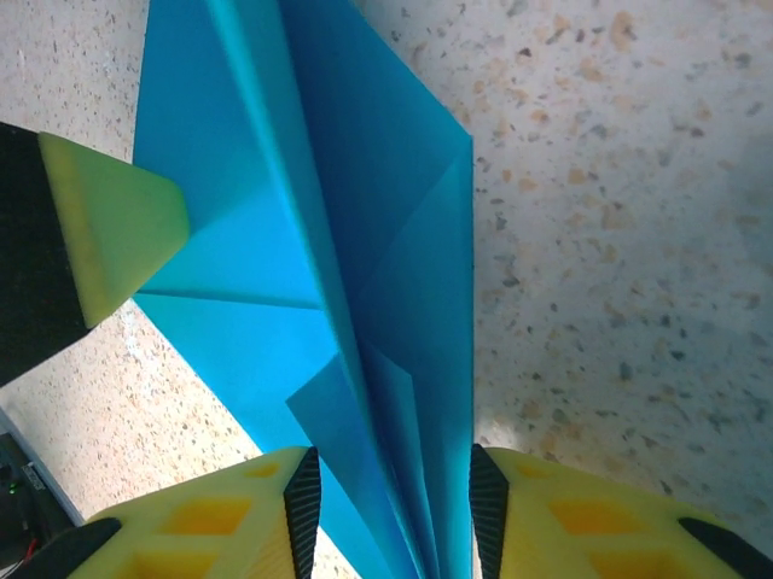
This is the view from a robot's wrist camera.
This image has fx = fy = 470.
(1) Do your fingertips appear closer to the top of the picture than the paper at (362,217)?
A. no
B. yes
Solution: A.
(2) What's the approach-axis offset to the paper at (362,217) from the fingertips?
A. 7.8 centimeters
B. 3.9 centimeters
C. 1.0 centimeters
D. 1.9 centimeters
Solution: B.
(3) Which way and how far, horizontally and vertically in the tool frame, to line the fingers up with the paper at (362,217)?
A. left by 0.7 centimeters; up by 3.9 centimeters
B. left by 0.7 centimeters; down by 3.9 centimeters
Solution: A.
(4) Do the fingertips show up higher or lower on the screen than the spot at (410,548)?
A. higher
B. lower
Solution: A.
